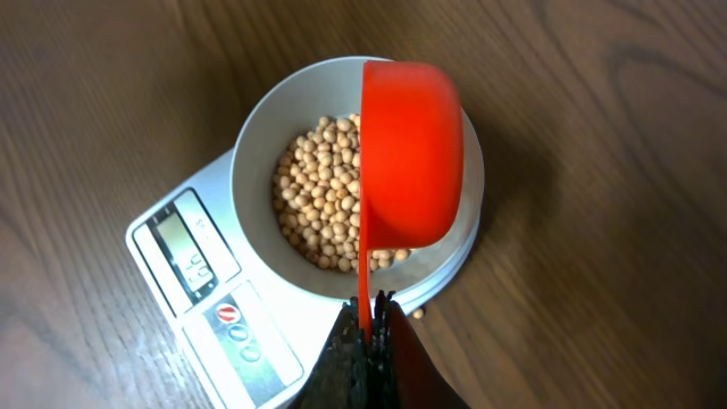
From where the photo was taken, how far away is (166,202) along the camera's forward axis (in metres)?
0.245

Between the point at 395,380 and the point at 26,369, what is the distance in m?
0.312

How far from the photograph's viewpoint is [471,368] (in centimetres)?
23.1

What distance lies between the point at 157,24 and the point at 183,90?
6.5 centimetres

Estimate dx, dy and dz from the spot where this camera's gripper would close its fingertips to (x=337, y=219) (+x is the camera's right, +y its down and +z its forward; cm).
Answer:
(-1.2, -2.5, 10.6)

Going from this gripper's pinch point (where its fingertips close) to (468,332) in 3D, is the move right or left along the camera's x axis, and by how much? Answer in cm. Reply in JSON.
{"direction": "right", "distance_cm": 7.0}

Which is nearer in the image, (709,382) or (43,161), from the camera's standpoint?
(709,382)

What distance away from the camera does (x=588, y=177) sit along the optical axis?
248 mm

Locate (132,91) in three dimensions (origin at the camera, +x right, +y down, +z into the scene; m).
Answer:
(-0.177, -0.086, 0.283)

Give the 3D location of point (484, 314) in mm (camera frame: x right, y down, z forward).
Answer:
(80, 72, 236)

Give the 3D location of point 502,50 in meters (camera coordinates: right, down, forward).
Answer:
(0.105, -0.112, 0.270)

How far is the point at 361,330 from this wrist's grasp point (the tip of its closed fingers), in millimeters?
13

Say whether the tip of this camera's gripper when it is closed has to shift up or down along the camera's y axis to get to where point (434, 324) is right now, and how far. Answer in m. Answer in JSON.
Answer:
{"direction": "down", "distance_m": 0.044}

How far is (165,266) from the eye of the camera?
0.785 feet

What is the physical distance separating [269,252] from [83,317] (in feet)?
0.579

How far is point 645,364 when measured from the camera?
0.737ft

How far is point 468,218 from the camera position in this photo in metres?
0.168

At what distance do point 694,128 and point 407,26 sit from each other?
0.212 m

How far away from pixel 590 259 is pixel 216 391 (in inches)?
9.86

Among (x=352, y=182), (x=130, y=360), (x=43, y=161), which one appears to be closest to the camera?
(x=352, y=182)

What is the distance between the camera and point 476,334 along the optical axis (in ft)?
0.768

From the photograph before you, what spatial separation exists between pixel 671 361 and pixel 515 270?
106 millimetres

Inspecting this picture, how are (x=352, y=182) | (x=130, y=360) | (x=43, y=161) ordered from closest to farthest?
(x=352, y=182) < (x=130, y=360) < (x=43, y=161)

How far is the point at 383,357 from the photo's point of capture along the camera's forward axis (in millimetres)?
70

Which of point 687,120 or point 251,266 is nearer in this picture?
point 251,266

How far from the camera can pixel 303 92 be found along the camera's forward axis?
191mm

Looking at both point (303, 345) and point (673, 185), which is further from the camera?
point (673, 185)
